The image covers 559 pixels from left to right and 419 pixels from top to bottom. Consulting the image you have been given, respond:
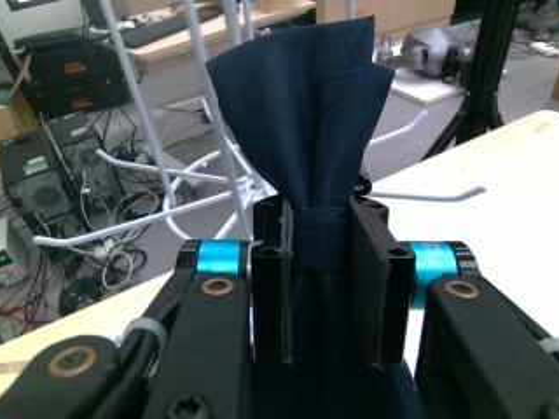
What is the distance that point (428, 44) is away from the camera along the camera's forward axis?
219.4 centimetres

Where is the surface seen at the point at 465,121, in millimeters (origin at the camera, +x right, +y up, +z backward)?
(700, 332, -1417)

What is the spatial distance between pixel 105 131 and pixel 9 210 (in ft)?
2.31

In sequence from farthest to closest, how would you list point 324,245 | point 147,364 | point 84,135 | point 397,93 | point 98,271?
point 397,93, point 84,135, point 98,271, point 324,245, point 147,364

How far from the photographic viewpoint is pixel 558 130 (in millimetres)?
626

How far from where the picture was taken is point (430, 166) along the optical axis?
0.58 meters

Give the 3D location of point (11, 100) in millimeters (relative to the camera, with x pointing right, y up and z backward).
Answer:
(-1385, 564, -1949)

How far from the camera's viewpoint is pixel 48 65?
7.269ft

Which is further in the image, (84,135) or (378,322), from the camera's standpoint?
(84,135)

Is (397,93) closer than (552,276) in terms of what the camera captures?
No

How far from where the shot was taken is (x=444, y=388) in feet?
0.23

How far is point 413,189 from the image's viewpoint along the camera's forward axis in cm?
52.1

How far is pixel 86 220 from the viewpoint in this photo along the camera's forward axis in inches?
55.63

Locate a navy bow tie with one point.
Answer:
(301, 112)

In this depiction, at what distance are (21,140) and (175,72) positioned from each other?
0.68 meters

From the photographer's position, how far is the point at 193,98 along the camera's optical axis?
8.251 ft

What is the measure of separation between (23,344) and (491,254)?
1.691ft

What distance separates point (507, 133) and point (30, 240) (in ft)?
5.34
